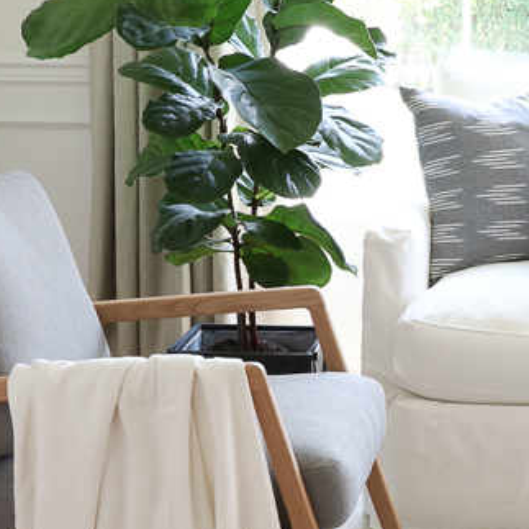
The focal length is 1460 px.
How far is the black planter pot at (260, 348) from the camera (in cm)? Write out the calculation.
Edge pixels: (169, 347), (321, 352)
Real span ≈ 35.4 cm
Span in pixels = √((321 - 169)² + (352 - 347)²) = 152 px
Distance = focal length × real span / span in pixels = 1460 × 35.4 / 152 = 340.0 cm
